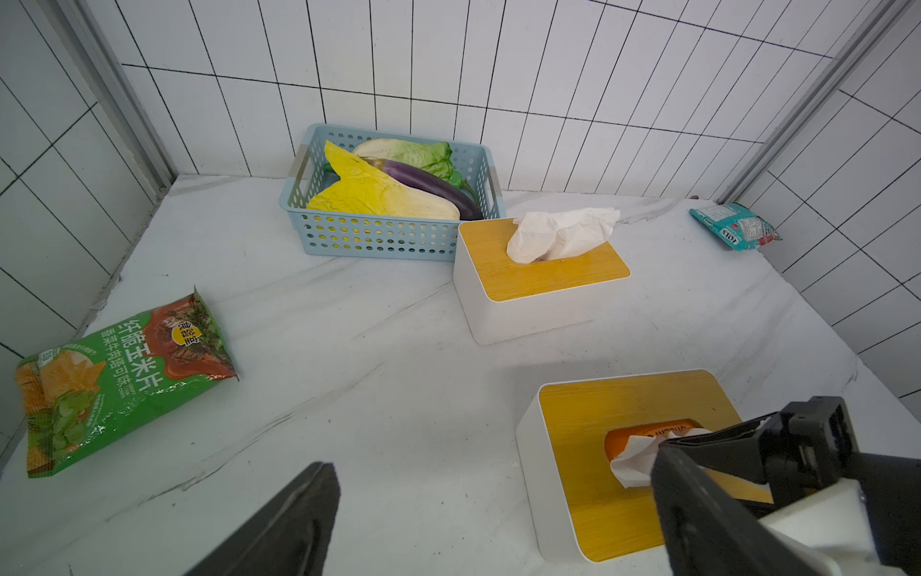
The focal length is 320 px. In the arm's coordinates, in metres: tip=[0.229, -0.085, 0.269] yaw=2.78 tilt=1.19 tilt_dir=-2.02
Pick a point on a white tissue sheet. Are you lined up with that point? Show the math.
White tissue sheet: pixel (630, 458)
Where the gripper would land, going straight down: (414, 549)
Error right in the picture: about 0.167 m
Error up in the picture: about 0.053 m
Picture right, in the arm's axes = (cos(yaw), sin(yaw)) = (cos(2.78), sin(2.78)) = (-0.935, 0.354)
Picture up, in the arm's axes = (-sin(yaw), cos(yaw)) = (-0.354, -0.935)
Move = error right * picture right + error up * picture up = 0.167 * (-0.935, 0.354) + 0.053 * (-0.354, -0.935) = (-0.175, 0.010) m
Goal = tip + move = (0.229, -0.085) + (-0.175, 0.010) = (0.054, -0.075) m
Distance to move = sqrt((-0.175)^2 + 0.010^2) = 0.175 m
Lined up (within 0.02 m)? 0.175 >= 0.02, so no
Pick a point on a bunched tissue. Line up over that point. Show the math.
Bunched tissue: pixel (563, 234)
Where the gripper would land, going straight down: (414, 549)
Error right in the picture: about 0.130 m
Error up in the picture: about 0.265 m
Picture right, in the arm's axes = (cos(yaw), sin(yaw)) = (cos(2.78), sin(2.78)) = (-0.935, 0.354)
Picture up, in the arm's axes = (-sin(yaw), cos(yaw)) = (-0.354, -0.935)
Move = error right * picture right + error up * picture up = 0.130 * (-0.935, 0.354) + 0.265 * (-0.354, -0.935) = (-0.215, -0.202) m
Goal = tip + move = (0.229, -0.085) + (-0.215, -0.202) = (0.014, -0.287) m
Distance to move = sqrt((-0.215)^2 + (-0.202)^2) = 0.295 m
Lined up before moving (within 0.02 m)? 0.295 >= 0.02, so no
